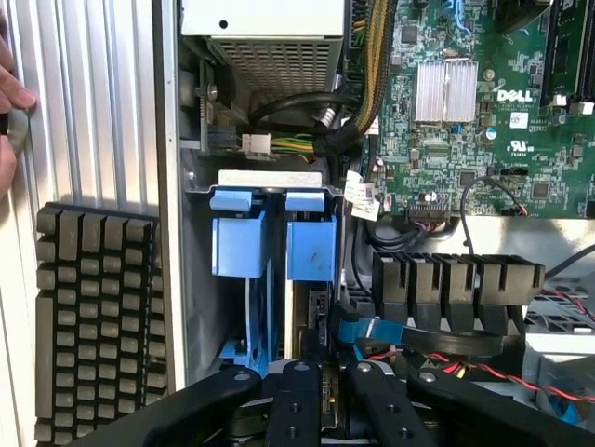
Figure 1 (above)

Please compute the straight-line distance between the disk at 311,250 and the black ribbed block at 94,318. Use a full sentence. The distance separating the disk at 311,250 and the black ribbed block at 94,318 is roughly 9.5 inches.
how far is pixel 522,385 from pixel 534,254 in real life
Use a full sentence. Taking depth into account, pixel 534,254 and pixel 522,385 are 5.0 inches apart.
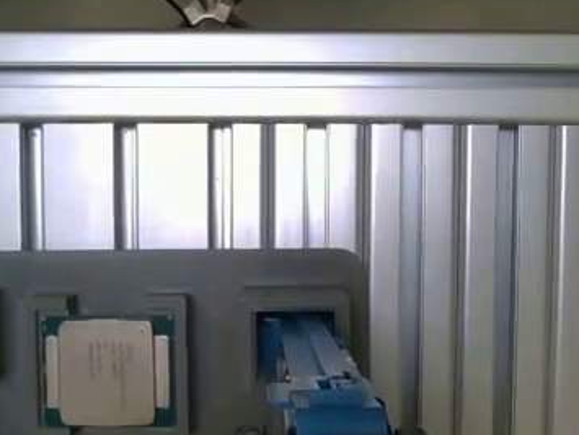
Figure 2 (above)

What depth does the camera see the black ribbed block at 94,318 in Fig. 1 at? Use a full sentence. Seen from the camera, the black ribbed block at 94,318 in Fig. 1 lies at a depth of 12.1 inches.
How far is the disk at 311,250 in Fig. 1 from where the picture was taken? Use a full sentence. The camera sees the disk at 311,250 in Fig. 1 at a depth of 6.3 inches.
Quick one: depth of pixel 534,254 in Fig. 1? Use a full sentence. The distance from the camera to pixel 534,254 in Fig. 1 is 12.1 inches.
